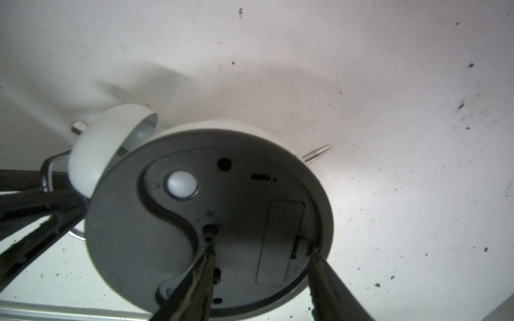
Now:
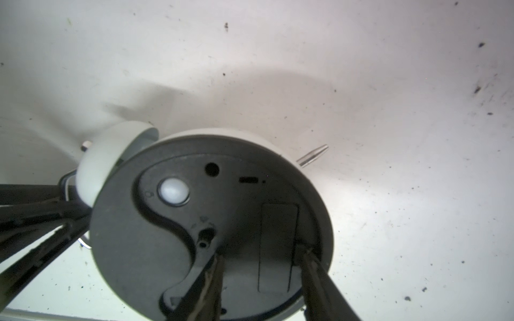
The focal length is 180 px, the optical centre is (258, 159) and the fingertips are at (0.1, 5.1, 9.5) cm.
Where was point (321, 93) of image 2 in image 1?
[327, 93]
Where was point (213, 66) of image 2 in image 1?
[222, 53]
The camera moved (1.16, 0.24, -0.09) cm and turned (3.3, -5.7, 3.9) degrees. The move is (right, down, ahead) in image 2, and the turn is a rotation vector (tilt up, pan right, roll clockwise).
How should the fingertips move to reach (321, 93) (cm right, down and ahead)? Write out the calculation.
Same point in image 1: (327, 93)
Lens distortion: small
Without the rotation = (327, 93) rotated by (-3.3, 5.7, -3.9) degrees = (342, 97)
Disparity in x = 342 - 321 = 21 px
Pixels from centre = 342 - 258 = 84 px
Depth = (focal length · move right - pixels from centre · move ahead) / disparity = (180 · 1.16 - 84 · (-0.09)) / 21 = (208.8 - (-7.56)) / 21 = 216.36 / 21 = 10.3 cm
Right of the camera ≈ 3.6 cm
Down from the camera ≈ -3.5 cm
From the fingertips = (right, down, depth) - fingertips = (3.6, -3.5, 10.3) - (0.1, 5.1, 9.5) = (3.5, -8.6, 0.8) cm
If I closed now, would that point be between the fingertips? no
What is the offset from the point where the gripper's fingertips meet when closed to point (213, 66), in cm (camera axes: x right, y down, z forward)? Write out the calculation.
Same point in image 1: (222, 53)
Lens distortion: small
Without the rotation = (222, 53) rotated by (-3.3, 5.7, -3.9) degrees = (235, 70)
Disparity in x = 235 - 213 = 22 px
Pixels from centre = 235 - 258 = -23 px
Depth = (focal length · move right - pixels from centre · move ahead) / disparity = (180 · 1.16 - (-23) · (-0.09)) / 22 = (208.8 - 2.07) / 22 = 206.73 / 22 = 9.4 cm
Right of the camera ≈ -2.4 cm
Down from the camera ≈ -4.5 cm
From the fingertips = (right, down, depth) - fingertips = (-2.4, -4.5, 9.4) - (0.1, 5.1, 9.5) = (-2.5, -9.6, -0.1) cm
If I closed now, would that point be between the fingertips? no
